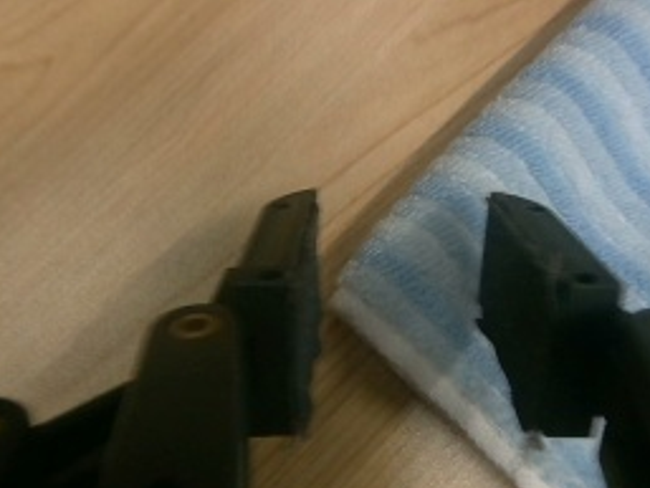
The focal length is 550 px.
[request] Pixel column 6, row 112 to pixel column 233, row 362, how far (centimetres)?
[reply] About 10.1cm
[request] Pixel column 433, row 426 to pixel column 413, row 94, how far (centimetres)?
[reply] About 7.8cm
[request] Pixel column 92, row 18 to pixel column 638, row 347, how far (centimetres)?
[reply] About 13.5cm
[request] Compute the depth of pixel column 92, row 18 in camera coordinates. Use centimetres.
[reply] About 13.4cm
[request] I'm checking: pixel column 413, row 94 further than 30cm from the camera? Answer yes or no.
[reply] No
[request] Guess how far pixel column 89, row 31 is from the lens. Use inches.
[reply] About 5.3in
